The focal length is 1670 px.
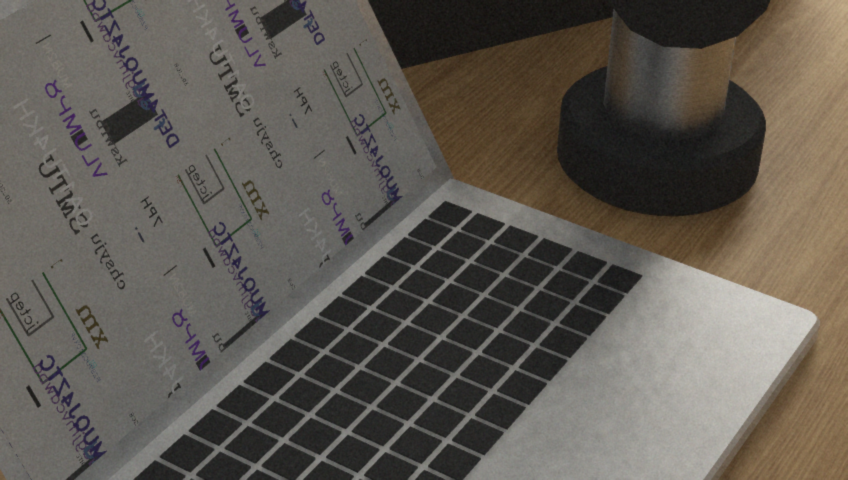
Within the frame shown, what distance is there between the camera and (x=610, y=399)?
727mm

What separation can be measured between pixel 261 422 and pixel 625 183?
248 mm

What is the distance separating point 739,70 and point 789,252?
0.181 meters

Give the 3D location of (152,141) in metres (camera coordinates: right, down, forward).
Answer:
(-0.117, -0.043, 0.722)

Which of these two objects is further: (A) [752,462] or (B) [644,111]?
(B) [644,111]

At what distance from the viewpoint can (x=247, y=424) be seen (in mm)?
707

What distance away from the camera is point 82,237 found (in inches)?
27.04

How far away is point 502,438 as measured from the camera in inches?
27.75

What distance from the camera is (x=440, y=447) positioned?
699 mm

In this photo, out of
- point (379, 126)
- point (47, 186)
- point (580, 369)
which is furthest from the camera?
point (379, 126)

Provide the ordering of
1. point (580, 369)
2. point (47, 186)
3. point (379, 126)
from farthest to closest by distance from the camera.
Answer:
point (379, 126)
point (580, 369)
point (47, 186)

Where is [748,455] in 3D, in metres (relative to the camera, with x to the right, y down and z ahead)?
(0.140, 0.093, 0.718)

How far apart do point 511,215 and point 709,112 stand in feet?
0.381

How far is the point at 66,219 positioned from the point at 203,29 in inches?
4.77

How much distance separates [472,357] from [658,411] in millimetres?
86

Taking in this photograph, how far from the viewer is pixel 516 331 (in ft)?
2.499

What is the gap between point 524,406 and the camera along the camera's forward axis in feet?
2.367

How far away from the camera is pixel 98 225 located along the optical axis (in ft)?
2.276

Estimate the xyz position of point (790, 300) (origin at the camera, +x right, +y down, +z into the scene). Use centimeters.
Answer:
(17.7, 2.9, 80.7)

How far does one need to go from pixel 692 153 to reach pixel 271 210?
0.732 ft

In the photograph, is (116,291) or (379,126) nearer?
(116,291)

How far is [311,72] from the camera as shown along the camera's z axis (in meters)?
0.800
